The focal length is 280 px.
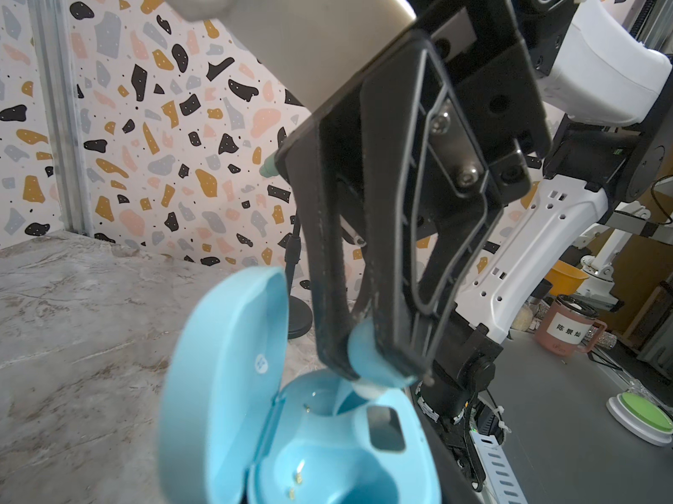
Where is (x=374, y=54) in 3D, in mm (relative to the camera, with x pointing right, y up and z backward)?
(13, 65, -103)

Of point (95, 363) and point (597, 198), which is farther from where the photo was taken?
point (95, 363)

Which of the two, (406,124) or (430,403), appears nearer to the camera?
(406,124)

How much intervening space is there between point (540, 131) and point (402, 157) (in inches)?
2.68

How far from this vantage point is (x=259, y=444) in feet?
0.207

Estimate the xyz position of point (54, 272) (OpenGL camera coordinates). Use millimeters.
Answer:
(-479, -33, -494)

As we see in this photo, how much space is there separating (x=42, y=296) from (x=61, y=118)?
0.351m

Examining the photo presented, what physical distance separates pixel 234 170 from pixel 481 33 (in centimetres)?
61.7

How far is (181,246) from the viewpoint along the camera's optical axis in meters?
0.701

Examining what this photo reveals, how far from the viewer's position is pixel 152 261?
59.2cm

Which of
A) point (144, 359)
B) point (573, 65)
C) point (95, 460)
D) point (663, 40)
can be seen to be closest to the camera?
point (573, 65)

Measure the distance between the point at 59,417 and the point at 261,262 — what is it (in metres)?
0.451

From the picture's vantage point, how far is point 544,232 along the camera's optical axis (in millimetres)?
330

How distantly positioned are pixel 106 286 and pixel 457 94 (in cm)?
59.4

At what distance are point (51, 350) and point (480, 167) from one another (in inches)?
20.00

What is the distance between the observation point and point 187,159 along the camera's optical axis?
632 mm

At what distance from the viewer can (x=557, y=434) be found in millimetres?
424

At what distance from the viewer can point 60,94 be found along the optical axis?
0.569m

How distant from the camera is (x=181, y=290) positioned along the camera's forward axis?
20.90 inches

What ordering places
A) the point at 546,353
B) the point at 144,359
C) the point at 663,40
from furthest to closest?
the point at 546,353
the point at 663,40
the point at 144,359

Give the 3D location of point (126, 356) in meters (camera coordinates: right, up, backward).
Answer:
(-0.279, -0.131, -0.378)

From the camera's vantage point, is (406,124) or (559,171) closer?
(406,124)

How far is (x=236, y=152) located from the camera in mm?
625
